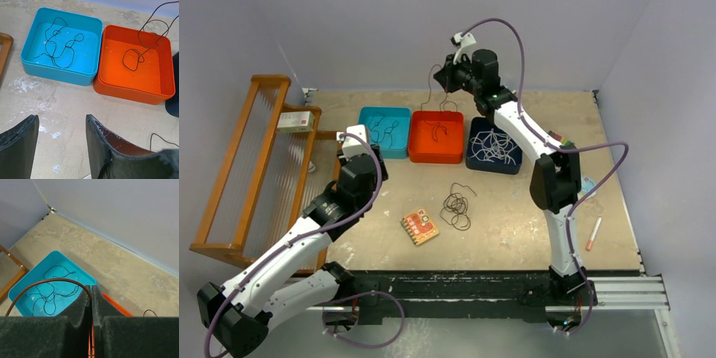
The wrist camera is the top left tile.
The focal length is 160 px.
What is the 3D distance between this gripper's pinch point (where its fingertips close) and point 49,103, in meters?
0.244

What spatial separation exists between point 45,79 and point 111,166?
367mm

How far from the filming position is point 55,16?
1.473 feet

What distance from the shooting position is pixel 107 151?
0.071m

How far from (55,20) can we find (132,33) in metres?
0.222

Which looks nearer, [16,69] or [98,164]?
[98,164]

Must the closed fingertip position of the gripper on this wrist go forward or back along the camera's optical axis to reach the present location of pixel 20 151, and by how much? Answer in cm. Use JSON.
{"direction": "back", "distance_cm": 6.1}

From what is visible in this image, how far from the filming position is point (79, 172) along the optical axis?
33.5 centimetres

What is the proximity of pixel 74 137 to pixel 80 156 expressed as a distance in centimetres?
4.1

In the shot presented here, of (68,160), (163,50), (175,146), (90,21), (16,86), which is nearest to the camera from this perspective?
(68,160)

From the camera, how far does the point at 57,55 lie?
1.432 ft

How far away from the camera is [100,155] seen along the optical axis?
3.19 inches

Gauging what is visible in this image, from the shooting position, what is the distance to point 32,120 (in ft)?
0.382

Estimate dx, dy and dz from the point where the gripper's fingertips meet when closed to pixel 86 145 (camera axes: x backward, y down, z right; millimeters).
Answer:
(-213, 99, 18)

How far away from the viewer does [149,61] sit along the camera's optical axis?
49.2 centimetres

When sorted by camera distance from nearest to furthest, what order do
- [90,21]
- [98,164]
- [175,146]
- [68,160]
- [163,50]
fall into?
[98,164]
[68,160]
[175,146]
[90,21]
[163,50]

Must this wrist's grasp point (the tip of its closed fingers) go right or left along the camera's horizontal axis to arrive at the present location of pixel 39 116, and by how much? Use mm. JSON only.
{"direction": "left", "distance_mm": 92}

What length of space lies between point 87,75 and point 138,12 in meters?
0.355

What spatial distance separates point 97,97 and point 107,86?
0.049m

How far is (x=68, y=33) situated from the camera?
0.475m

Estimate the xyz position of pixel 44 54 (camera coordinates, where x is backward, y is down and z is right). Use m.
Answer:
(-0.430, -0.097, -0.124)

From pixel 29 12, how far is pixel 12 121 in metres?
0.343

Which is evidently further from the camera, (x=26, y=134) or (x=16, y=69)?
(x=16, y=69)

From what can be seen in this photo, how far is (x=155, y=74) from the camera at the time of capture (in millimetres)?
474

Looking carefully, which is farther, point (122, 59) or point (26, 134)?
point (122, 59)

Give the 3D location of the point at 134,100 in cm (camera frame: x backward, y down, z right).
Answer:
(-42.7, 2.8, 11.4)

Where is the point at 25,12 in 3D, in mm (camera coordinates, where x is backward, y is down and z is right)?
(-482, -243, -202)
